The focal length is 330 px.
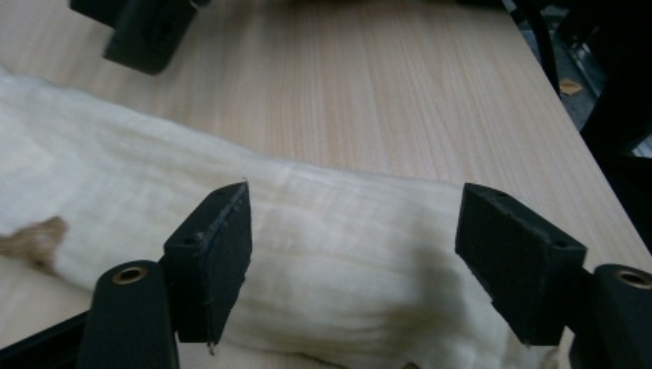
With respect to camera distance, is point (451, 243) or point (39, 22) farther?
point (39, 22)

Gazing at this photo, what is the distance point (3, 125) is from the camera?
0.543ft

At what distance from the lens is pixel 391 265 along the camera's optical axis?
135 mm

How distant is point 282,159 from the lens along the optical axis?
0.526 ft

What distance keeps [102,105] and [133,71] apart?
28 millimetres

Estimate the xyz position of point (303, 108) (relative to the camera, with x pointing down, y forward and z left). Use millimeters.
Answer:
(-41, 178, 12)

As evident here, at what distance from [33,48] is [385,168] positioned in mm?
216

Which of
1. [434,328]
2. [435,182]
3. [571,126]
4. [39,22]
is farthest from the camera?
[39,22]

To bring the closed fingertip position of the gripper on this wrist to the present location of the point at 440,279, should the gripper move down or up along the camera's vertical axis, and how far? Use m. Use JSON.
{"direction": "down", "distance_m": 0.027}

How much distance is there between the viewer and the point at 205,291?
67 mm

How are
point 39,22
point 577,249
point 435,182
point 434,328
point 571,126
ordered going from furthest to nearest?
point 39,22, point 571,126, point 435,182, point 434,328, point 577,249

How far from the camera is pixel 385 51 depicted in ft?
0.669

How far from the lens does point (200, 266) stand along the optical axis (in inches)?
2.59

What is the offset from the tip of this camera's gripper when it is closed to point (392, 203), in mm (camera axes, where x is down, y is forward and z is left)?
(1, 37, -20)

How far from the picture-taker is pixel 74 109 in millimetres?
172

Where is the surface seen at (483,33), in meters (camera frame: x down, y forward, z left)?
(-0.100, 0.217, -0.103)

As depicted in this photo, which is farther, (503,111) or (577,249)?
(503,111)

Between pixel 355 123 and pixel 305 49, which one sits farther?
pixel 305 49

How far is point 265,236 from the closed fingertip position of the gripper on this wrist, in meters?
0.046

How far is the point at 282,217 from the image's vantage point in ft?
0.476

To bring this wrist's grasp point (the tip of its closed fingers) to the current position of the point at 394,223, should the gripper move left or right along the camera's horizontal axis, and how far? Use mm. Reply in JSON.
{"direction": "right", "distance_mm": 20}

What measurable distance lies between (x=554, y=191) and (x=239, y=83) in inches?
6.70

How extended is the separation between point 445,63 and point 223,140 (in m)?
0.137

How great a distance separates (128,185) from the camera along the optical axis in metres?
0.150

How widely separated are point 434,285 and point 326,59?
0.140 metres

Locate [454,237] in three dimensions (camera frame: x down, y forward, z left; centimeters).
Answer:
(2.1, 13.5, -5.2)
